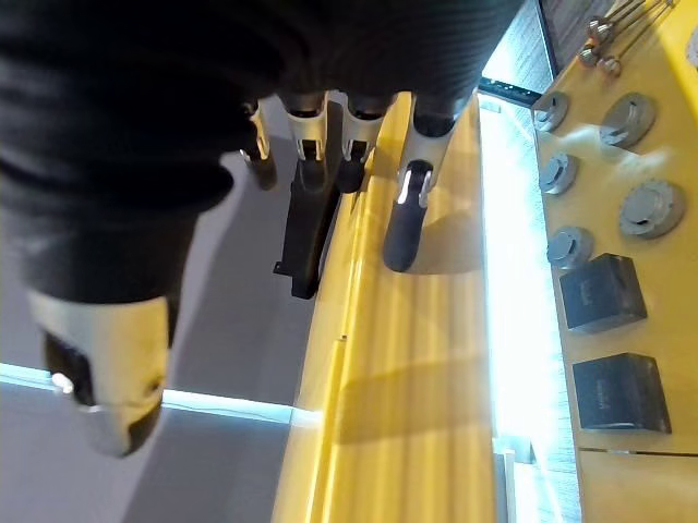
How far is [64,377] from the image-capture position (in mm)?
86

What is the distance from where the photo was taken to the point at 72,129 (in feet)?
0.20

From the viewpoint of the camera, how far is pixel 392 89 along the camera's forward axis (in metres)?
0.08

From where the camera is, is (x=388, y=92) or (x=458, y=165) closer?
(x=388, y=92)

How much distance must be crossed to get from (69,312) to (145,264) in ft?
0.07

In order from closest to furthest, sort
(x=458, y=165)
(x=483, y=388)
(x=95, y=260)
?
(x=95, y=260) < (x=483, y=388) < (x=458, y=165)

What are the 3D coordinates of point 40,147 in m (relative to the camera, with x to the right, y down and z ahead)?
(-0.055, -0.024, 0.065)

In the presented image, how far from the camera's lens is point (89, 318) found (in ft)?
0.24

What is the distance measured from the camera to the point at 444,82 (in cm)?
8.2

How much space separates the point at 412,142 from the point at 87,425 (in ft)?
0.40

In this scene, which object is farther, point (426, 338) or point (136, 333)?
point (426, 338)

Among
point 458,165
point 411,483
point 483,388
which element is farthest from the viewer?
point 458,165

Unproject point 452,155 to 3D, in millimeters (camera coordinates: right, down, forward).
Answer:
(59, -60, 170)

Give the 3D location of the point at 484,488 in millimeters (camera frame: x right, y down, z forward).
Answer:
(51, 70, 115)

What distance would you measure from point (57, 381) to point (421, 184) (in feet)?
0.37

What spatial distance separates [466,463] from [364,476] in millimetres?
34

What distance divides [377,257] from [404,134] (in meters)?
0.09

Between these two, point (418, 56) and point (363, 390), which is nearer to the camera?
point (418, 56)

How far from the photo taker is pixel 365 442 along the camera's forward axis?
103 mm

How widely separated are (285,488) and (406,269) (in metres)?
0.11

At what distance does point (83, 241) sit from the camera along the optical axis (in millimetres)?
63

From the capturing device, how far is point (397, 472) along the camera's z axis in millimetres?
100

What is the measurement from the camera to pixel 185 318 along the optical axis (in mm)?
750
